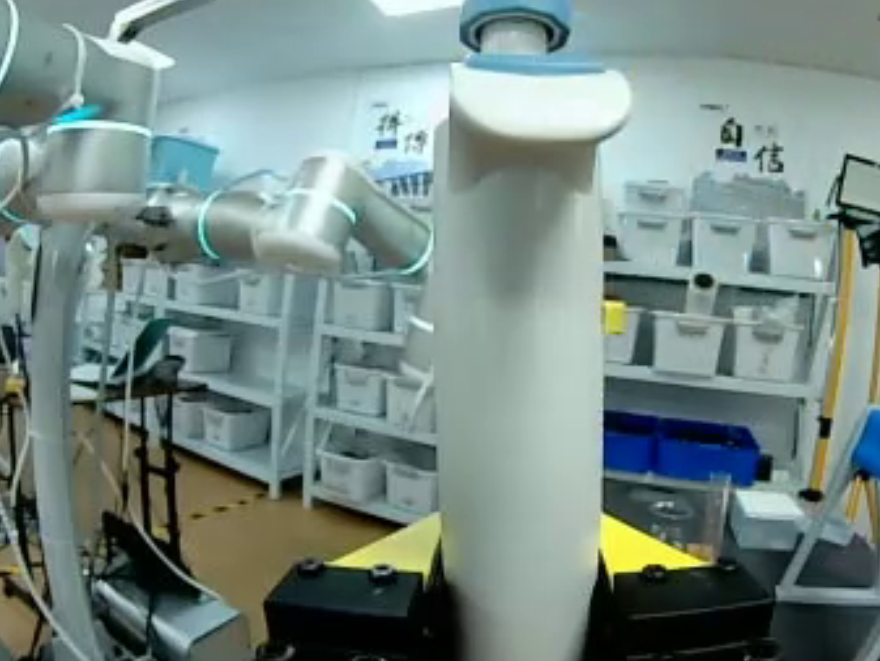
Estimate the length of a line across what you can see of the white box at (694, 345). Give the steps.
Real span ≈ 26.8 cm
Edges: (652, 341), (720, 349)
Apparent span = √((720 − 652)² + (349 − 341)²) = 68 px
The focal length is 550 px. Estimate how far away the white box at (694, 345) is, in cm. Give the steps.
Depth = focal length × real span ÷ apparent span = 550 × 26.8 ÷ 68 = 216.8 cm
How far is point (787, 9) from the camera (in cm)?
204.5
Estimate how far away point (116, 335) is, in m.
3.299
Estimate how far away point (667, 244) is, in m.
2.263
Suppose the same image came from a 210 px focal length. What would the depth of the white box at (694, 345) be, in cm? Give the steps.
Depth = focal length × real span ÷ apparent span = 210 × 26.8 ÷ 68 = 82.8 cm
